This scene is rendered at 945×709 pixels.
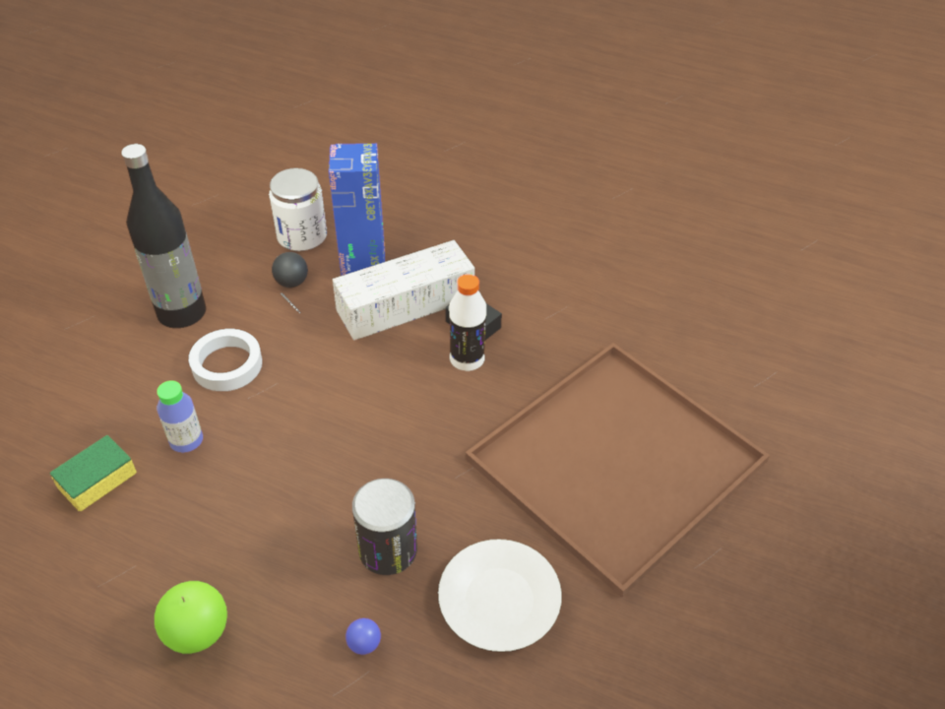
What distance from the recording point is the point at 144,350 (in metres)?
1.445

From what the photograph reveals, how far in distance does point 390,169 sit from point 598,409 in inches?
25.60

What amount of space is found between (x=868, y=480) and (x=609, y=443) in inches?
13.80

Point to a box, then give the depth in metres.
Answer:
(400, 290), 1.441 metres

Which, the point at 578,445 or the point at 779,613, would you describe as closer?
the point at 779,613

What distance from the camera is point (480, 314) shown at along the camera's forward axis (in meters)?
1.349

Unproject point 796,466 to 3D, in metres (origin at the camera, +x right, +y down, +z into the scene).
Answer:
(0.444, 0.153, 1.314)

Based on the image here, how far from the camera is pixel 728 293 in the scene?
154.2 cm

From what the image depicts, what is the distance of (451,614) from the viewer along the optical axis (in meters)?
1.143

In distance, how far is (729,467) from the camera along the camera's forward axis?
130.8 centimetres

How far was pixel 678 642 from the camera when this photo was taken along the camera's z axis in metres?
1.139

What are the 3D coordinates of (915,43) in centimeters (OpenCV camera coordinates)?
(95.8, -67.1, 207.4)

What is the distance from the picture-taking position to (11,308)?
1.500m

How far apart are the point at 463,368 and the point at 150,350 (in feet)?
1.550

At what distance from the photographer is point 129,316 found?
4.894 ft

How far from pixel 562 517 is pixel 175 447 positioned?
1.750 feet

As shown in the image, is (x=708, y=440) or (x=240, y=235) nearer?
(x=708, y=440)

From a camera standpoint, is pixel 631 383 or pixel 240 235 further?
pixel 240 235
